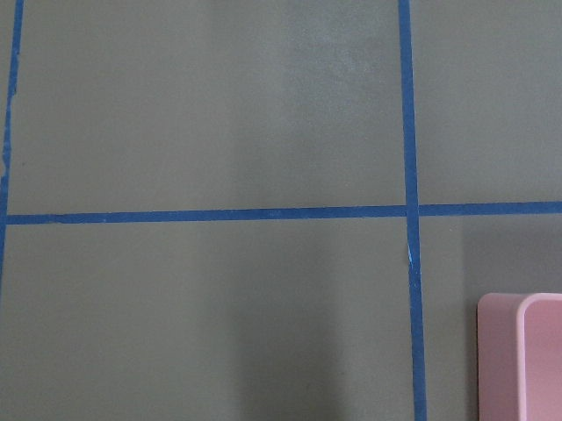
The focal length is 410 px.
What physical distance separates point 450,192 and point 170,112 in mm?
272

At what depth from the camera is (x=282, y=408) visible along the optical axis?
35.4 cm

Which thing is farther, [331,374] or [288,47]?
[288,47]

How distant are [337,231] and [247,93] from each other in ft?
0.52

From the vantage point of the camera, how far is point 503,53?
35.9 cm

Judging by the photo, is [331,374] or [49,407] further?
[49,407]

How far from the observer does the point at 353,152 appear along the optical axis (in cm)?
36.9

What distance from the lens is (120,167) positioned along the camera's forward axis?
1.311ft

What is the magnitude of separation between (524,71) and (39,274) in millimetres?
491

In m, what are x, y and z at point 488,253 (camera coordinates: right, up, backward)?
(0.175, -0.037, -0.344)

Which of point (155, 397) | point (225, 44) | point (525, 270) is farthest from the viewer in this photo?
point (225, 44)

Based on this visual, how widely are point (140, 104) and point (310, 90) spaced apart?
169 millimetres

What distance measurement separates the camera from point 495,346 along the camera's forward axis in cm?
28.3

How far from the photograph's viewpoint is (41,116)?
418 millimetres

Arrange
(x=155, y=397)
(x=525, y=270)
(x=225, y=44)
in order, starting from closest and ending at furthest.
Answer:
(x=525, y=270) → (x=155, y=397) → (x=225, y=44)

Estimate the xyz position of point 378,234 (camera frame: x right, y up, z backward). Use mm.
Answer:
(85, -22, -358)

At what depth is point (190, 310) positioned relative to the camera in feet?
1.23

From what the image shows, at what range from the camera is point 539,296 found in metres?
0.24

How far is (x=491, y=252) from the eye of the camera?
0.34 meters

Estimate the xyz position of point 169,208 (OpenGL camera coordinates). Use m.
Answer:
(-0.108, 0.001, -0.388)

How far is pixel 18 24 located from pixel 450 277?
0.51 metres

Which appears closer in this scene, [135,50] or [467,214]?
[467,214]

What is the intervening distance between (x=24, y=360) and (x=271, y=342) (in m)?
0.24
